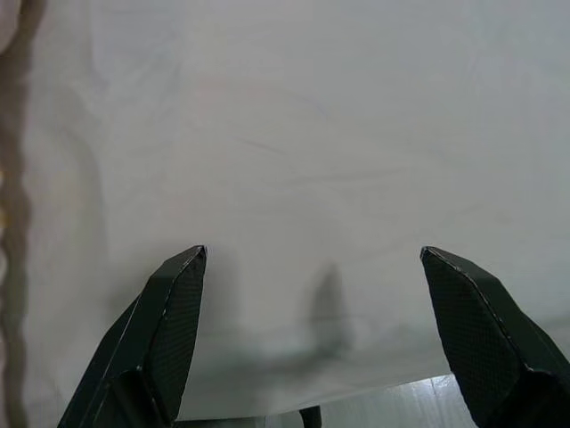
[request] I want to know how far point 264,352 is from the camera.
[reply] Approximately 18.2 cm.
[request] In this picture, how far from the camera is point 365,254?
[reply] Approximately 19.6 cm.
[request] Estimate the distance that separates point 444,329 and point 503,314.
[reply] Approximately 2.4 cm.
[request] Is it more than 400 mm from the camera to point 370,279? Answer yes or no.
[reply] No.
